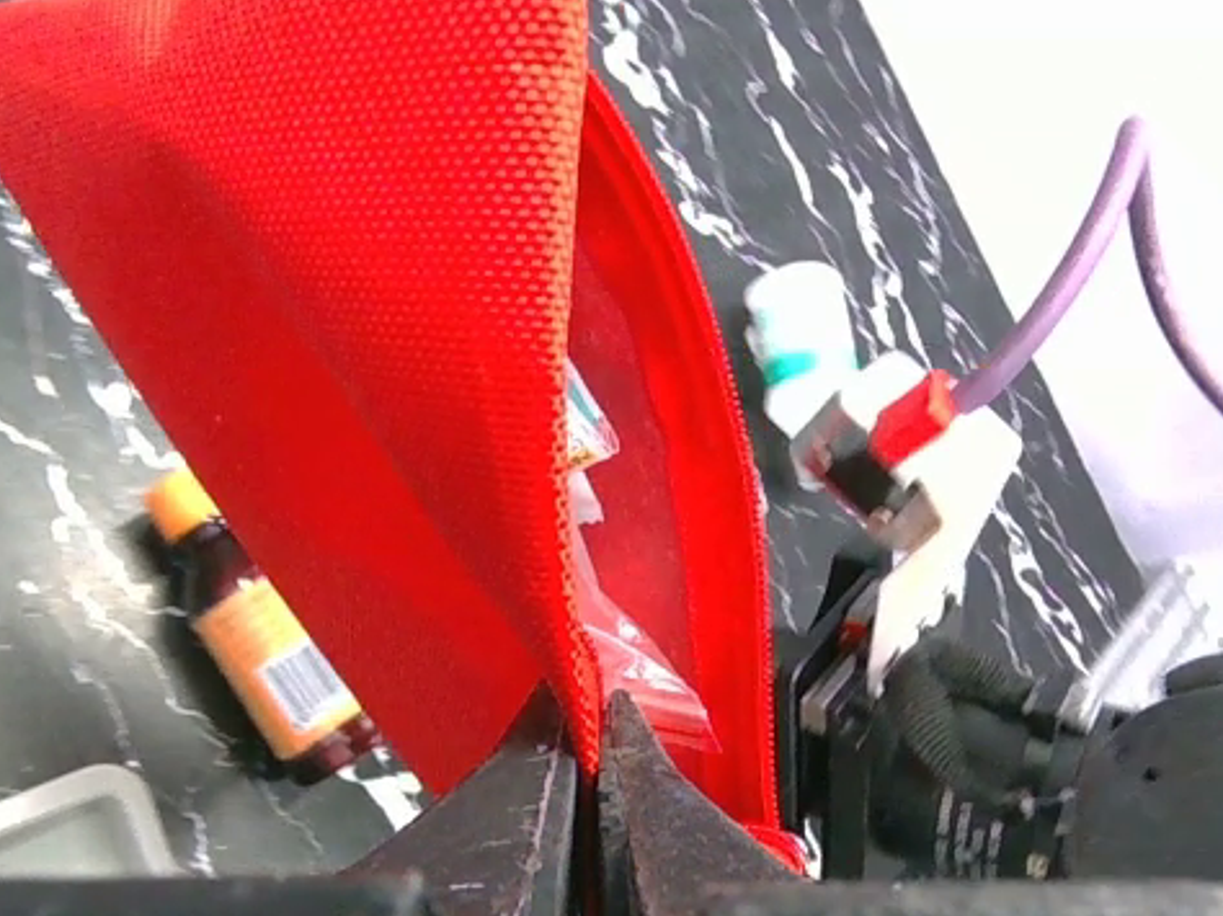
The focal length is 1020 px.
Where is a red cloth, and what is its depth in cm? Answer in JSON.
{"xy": [341, 194], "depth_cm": 9.7}
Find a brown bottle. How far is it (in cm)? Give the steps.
Location: (313, 723)
Edge pixels: (150, 490), (342, 765)
Apparent span = √((342 - 150)² + (765 - 490)²) = 335 px
Real span ≈ 9.7 cm
Depth = focal length × real span / apparent span = 1020 × 9.7 / 335 = 29.5 cm
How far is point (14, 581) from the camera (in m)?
0.288
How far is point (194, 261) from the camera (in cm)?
11.8
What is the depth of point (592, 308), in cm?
16.2
